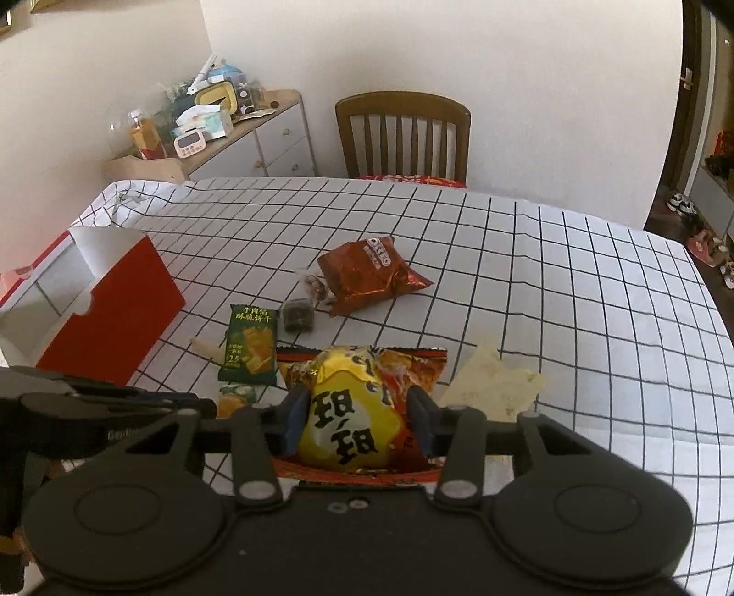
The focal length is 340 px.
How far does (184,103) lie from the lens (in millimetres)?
783

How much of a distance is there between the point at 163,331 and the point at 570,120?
45.10 inches

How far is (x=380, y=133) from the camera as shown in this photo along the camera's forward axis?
1.025 metres

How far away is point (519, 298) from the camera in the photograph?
33.0 cm

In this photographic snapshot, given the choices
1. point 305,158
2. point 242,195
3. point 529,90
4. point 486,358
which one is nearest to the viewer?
point 486,358

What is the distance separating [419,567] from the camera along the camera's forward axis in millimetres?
39

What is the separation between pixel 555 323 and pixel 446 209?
22.9 cm

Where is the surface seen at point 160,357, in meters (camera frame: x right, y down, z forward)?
(-0.224, 0.051, 0.334)

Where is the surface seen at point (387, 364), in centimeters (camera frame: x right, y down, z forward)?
(1.2, 2.3, 14.6)

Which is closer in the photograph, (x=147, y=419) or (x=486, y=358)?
(x=147, y=419)

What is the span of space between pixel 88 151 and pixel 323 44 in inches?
31.10

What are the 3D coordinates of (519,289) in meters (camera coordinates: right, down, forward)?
(0.171, -0.024, 0.337)

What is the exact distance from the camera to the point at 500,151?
94.8cm

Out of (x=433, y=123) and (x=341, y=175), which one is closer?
(x=433, y=123)

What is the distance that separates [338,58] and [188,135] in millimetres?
549

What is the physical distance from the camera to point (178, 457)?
63 mm

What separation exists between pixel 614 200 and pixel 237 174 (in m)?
1.206

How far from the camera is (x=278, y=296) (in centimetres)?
37.6

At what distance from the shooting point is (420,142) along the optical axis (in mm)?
988

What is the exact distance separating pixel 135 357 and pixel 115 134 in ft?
2.373

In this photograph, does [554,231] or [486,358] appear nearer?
[486,358]

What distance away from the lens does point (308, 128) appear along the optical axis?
1107 mm

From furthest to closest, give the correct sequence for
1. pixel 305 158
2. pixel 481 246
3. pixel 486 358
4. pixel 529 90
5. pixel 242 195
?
pixel 305 158 → pixel 529 90 → pixel 242 195 → pixel 481 246 → pixel 486 358
